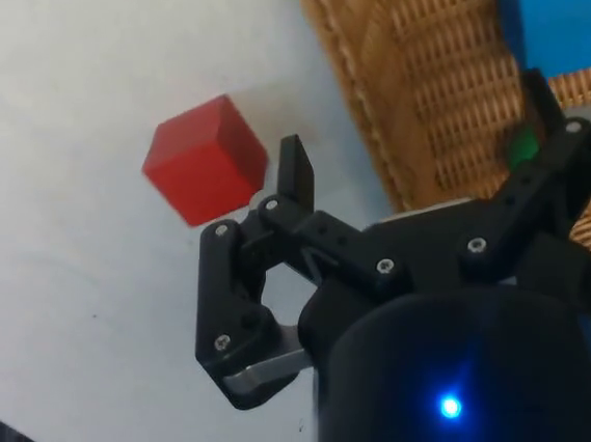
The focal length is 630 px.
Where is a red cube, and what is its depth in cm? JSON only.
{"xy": [205, 159], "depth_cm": 34.1}
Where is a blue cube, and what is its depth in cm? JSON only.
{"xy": [568, 8], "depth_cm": 27.3}
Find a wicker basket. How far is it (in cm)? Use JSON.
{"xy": [436, 100], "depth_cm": 36.2}
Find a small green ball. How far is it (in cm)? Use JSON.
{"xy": [521, 144], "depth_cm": 35.3}
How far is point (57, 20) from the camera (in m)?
0.343
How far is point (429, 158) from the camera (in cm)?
38.2
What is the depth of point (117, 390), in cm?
55.5
